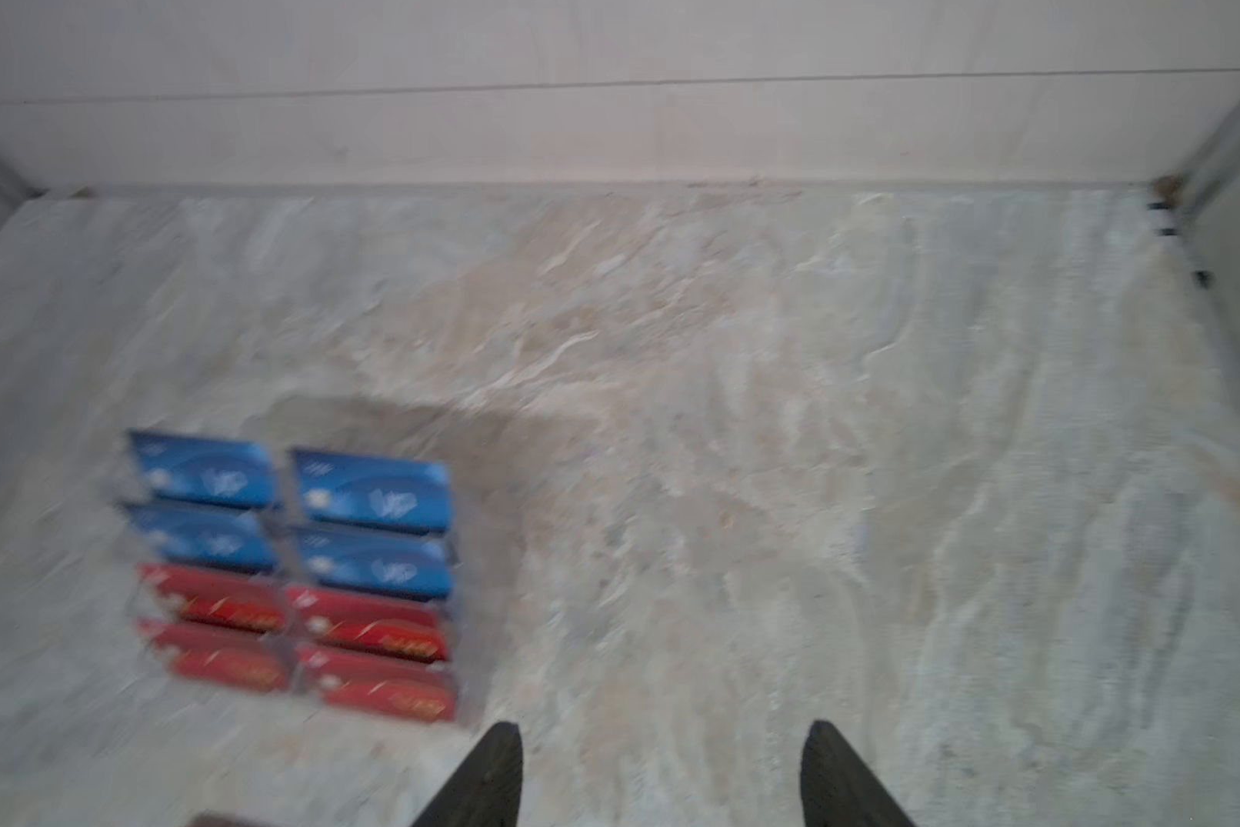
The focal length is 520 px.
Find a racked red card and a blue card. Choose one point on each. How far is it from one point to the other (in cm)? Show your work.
Racked red card: pixel (352, 621), depth ≈ 27.5 cm
Blue card: pixel (352, 489), depth ≈ 26.3 cm
Difference across the image ≈ 6.6 cm
Depth difference = 27.5 - 26.3 = 1.2 cm
Total distance = √(difference across the image² + depth difference²) = √(6.6² + 1.2²) = 6.7 cm
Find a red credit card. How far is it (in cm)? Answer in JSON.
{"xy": [204, 653], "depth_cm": 29.8}
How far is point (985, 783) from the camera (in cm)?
27.1
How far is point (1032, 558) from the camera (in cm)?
31.9
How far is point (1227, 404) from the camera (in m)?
0.355
